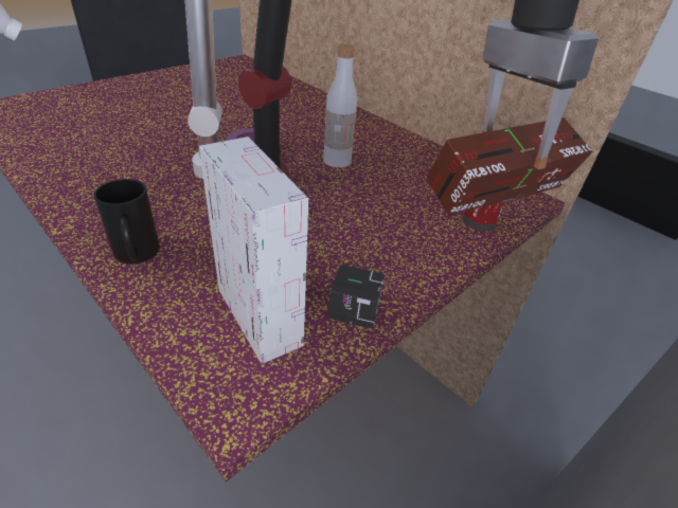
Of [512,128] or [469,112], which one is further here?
[469,112]

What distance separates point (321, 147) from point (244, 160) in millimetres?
546

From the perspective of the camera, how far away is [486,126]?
1.963 ft

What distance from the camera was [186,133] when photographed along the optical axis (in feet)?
3.281

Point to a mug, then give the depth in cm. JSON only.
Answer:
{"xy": [126, 219], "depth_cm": 59.8}

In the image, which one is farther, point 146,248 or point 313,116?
point 313,116

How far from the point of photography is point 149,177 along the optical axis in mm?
850

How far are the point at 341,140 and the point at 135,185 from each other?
41.0cm

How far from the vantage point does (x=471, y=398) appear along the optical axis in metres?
1.343

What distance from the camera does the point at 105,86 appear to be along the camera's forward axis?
46.29 inches

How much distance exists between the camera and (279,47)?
0.680m

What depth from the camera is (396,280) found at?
0.677m

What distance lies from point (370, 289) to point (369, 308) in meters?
0.025

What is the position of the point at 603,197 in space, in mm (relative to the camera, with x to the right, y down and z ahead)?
(1360, -292, 2289)

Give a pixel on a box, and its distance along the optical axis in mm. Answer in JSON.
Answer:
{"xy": [355, 295], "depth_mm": 572}

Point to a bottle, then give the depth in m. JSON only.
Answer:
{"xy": [340, 111], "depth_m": 0.856}

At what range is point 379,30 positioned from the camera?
1.044 meters

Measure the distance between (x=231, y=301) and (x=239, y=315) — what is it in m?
0.029

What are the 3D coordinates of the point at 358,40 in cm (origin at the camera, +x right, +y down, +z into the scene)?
(4.9, -52.9, 110.3)

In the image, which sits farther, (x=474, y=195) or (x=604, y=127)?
(x=604, y=127)
